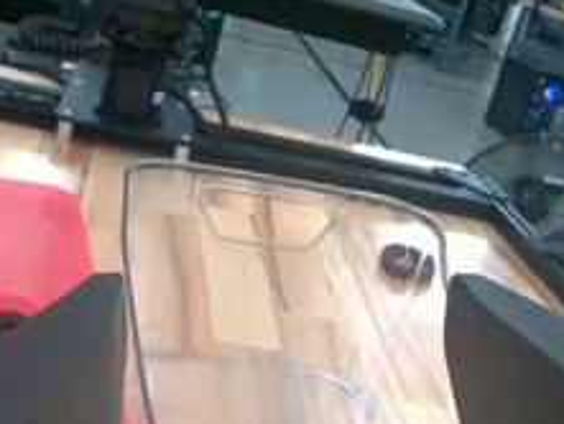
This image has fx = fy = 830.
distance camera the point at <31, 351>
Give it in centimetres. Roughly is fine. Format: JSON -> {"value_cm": 8}
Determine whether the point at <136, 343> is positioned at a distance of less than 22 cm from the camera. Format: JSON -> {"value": false}
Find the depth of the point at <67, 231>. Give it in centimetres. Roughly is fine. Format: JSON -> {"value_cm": 43}
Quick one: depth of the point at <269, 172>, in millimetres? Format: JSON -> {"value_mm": 787}
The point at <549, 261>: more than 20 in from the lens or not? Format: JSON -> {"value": true}
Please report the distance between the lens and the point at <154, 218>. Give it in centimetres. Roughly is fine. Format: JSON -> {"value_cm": 62}
